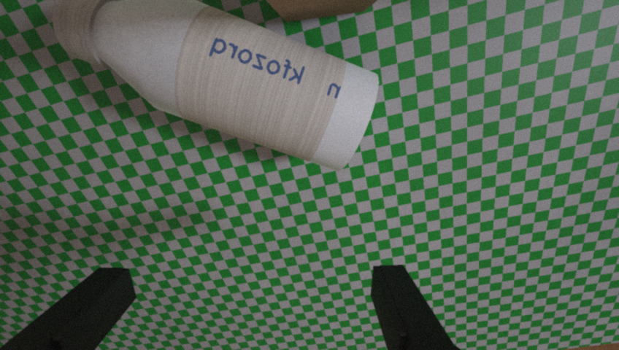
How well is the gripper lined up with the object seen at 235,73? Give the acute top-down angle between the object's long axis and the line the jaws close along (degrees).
20 deg.
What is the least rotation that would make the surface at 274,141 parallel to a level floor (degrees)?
41 deg.
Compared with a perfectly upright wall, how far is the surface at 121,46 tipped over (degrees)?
65 deg.
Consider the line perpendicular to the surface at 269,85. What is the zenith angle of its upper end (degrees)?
16 deg.
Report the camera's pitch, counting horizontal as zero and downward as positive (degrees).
65 deg.
